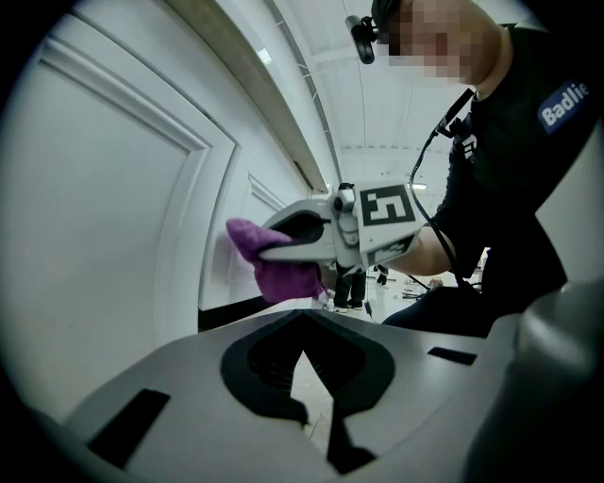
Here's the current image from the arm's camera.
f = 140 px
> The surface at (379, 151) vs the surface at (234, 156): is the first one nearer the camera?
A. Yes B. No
B
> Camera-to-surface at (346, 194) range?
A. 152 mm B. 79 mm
A
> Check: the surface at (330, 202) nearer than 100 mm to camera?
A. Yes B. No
B
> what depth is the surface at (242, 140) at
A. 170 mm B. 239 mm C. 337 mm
A
